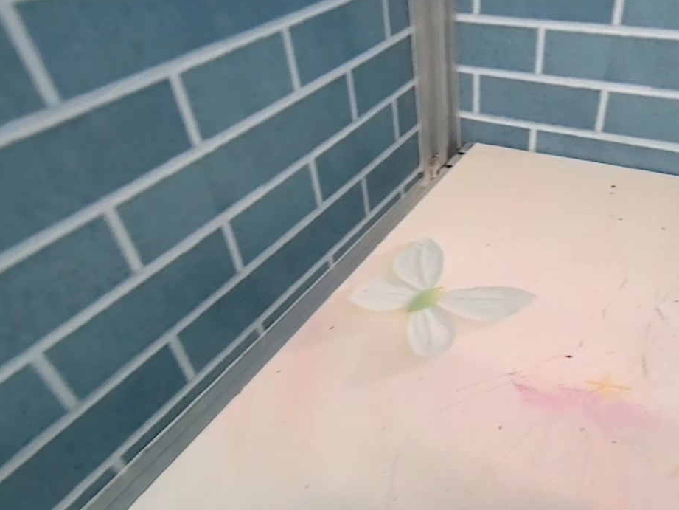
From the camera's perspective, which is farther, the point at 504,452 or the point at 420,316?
the point at 420,316

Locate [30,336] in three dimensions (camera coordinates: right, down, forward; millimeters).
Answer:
(-139, 39, 265)

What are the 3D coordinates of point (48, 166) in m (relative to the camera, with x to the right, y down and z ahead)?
(-0.123, -0.033, 0.261)

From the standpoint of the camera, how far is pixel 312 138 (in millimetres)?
402

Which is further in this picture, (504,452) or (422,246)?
(422,246)

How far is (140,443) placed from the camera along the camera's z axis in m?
0.321

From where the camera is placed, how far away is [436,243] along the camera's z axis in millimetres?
369

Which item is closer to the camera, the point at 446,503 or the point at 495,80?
the point at 446,503

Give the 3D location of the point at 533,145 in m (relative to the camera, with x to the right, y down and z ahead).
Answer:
(0.200, -0.104, 0.502)

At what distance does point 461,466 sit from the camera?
0.219m

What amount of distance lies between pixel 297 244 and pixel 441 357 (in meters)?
0.169

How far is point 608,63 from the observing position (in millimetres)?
425

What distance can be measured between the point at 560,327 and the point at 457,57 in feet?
1.036

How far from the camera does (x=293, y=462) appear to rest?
0.795ft

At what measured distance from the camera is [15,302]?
0.257 metres

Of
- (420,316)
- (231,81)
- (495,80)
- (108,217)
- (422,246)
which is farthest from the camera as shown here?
(495,80)

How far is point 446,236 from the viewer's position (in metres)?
0.373

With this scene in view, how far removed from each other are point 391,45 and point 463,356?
0.292m

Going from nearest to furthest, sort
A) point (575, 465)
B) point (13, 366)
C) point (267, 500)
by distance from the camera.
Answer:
point (575, 465), point (267, 500), point (13, 366)

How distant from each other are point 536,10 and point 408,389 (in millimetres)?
351

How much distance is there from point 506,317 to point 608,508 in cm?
12.7

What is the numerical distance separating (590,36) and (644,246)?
19.7cm

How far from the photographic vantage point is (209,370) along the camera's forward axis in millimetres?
355
